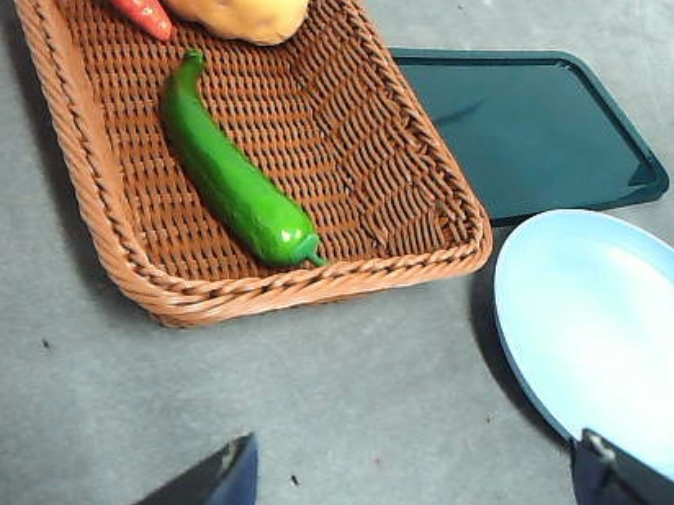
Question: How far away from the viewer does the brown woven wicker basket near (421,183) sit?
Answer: 16.2 inches

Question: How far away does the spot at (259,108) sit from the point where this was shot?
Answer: 18.1 inches

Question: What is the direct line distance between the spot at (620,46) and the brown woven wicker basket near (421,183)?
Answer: 16.0 inches

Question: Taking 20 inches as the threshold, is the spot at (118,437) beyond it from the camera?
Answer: Nope

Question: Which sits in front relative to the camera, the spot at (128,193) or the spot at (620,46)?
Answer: The spot at (128,193)

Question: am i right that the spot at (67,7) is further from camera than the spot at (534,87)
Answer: Nope

